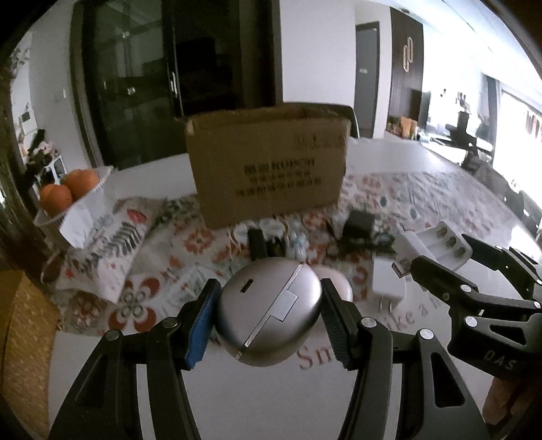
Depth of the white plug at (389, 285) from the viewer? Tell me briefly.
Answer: Along the camera's viewing axis, the white plug at (389, 285) is 19.9 cm out.
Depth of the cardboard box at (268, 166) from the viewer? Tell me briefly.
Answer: Along the camera's viewing axis, the cardboard box at (268, 166) is 26.2 cm out.
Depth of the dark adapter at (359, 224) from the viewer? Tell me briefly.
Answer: Along the camera's viewing axis, the dark adapter at (359, 224) is 27.0 cm out.
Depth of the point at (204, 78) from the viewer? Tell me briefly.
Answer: Along the camera's viewing axis, the point at (204, 78) is 117.5 cm out.
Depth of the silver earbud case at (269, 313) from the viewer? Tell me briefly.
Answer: Along the camera's viewing axis, the silver earbud case at (269, 313) is 8.6 cm out.
